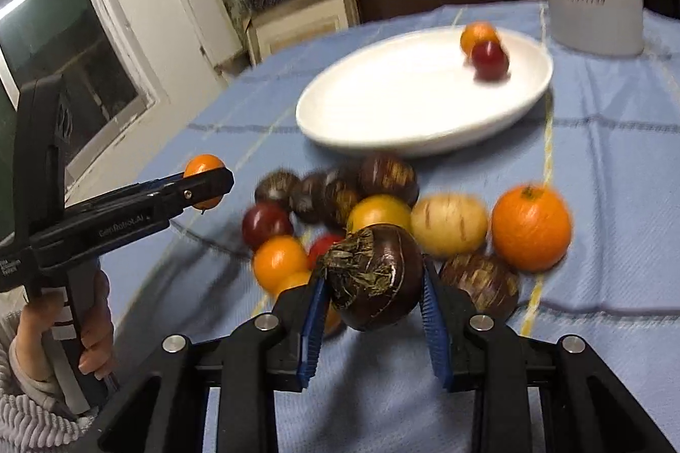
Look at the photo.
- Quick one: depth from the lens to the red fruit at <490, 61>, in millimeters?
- 267 mm
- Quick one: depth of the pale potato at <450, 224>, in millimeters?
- 149 mm
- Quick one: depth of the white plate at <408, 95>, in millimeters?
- 321 mm
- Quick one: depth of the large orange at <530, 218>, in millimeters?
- 135 mm
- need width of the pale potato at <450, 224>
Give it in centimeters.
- 4.0 cm
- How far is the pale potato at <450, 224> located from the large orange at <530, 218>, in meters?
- 0.039 m
